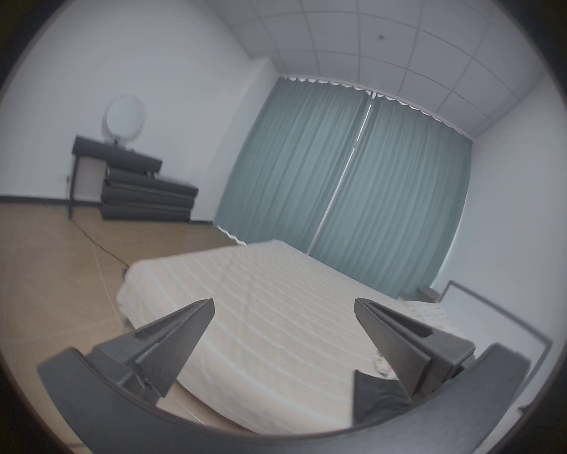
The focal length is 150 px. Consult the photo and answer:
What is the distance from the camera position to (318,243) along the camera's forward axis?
191.6 centimetres

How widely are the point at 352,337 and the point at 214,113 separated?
9.281ft

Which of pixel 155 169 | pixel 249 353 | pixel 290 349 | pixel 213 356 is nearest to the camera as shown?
pixel 213 356

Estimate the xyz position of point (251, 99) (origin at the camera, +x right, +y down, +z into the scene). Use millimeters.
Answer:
(-469, -1946, 1906)

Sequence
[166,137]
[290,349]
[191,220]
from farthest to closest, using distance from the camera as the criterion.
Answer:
[191,220]
[166,137]
[290,349]

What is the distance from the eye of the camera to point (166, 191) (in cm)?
156.7

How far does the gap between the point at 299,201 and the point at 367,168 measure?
96.3 cm

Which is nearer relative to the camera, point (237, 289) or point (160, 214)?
point (237, 289)

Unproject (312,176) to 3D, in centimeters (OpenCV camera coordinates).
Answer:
(39.1, -65.9, 193.4)

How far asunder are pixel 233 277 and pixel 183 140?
2.04 meters

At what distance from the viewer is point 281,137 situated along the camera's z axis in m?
2.06

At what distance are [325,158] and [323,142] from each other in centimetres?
23.6

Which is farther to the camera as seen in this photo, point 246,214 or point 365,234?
point 246,214

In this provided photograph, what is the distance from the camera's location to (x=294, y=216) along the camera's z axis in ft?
6.67

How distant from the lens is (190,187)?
185.4 centimetres

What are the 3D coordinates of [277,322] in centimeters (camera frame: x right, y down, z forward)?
(-2.0, 36.1, 52.1)

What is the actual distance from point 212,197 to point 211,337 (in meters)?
2.27

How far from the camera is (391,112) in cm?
152.2

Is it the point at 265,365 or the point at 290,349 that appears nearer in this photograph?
the point at 265,365

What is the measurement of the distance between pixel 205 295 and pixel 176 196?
1.76 m

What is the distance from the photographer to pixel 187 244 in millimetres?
1559

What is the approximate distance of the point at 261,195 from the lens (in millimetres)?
2197

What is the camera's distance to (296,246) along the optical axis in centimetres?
202.2
